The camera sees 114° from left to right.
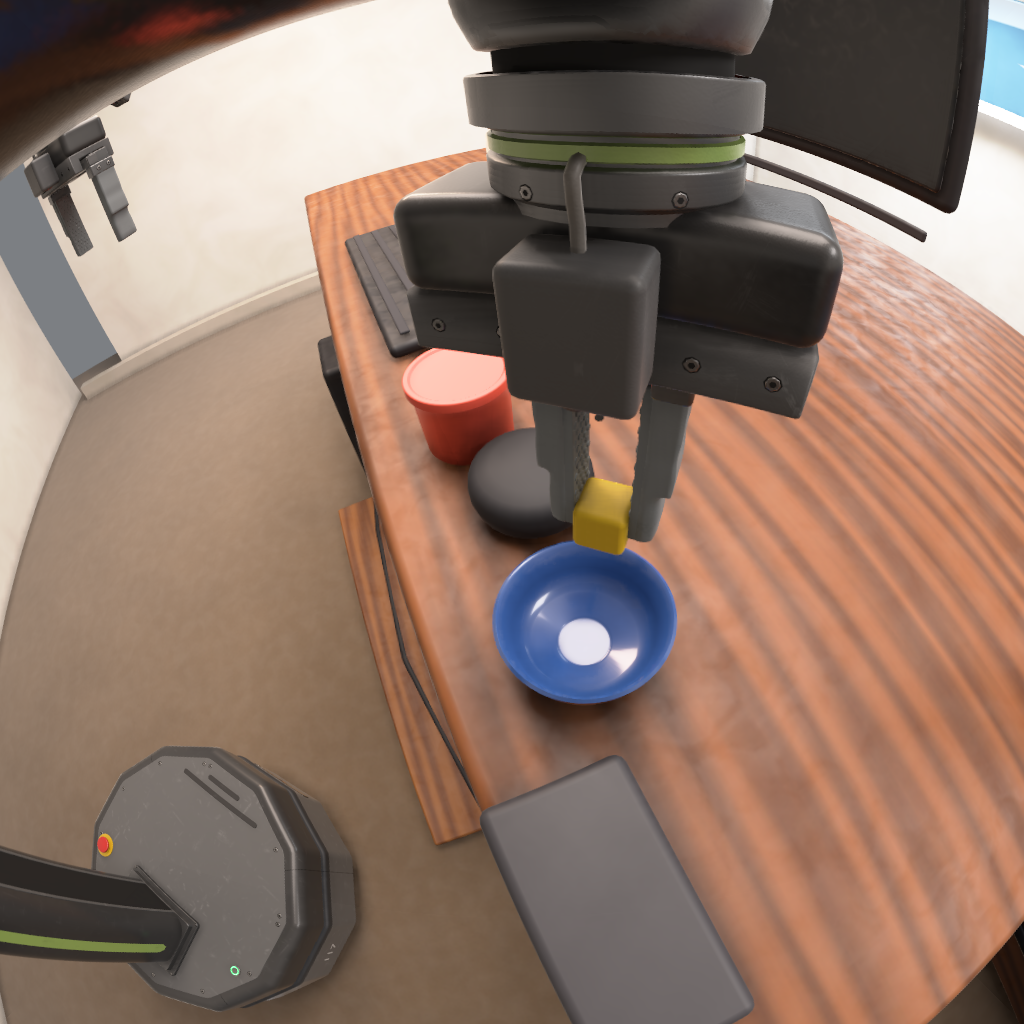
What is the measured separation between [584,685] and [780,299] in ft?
0.845

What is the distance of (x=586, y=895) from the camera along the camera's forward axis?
0.213m

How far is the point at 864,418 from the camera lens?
439 mm

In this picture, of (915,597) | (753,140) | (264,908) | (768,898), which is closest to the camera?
(768,898)

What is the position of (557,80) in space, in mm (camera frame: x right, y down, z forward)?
(8, -76, 69)

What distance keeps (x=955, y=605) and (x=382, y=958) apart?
1070mm

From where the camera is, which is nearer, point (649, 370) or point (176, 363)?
point (649, 370)

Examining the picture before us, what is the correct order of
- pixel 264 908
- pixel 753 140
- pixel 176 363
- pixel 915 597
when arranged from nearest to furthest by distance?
1. pixel 915 597
2. pixel 264 908
3. pixel 176 363
4. pixel 753 140

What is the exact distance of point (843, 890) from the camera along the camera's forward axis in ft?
0.660

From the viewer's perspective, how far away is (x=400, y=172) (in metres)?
1.307

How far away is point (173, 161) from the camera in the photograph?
174.6 centimetres

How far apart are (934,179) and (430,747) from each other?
1.289m

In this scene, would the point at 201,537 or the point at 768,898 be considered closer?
the point at 768,898

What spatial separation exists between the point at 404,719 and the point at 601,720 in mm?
843

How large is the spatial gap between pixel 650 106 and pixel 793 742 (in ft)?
1.087

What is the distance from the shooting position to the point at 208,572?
1358 mm

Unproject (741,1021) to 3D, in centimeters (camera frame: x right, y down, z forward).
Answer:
(12.7, 28.1, 16.3)

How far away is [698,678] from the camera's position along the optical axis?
30.7cm

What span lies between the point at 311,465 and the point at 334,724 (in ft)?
2.871

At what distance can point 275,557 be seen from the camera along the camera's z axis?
136.6 centimetres

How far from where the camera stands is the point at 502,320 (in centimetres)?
10.5

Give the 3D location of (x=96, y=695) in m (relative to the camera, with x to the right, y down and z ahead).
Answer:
(-1.228, 0.542, 1.108)

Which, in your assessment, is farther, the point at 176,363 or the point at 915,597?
the point at 176,363
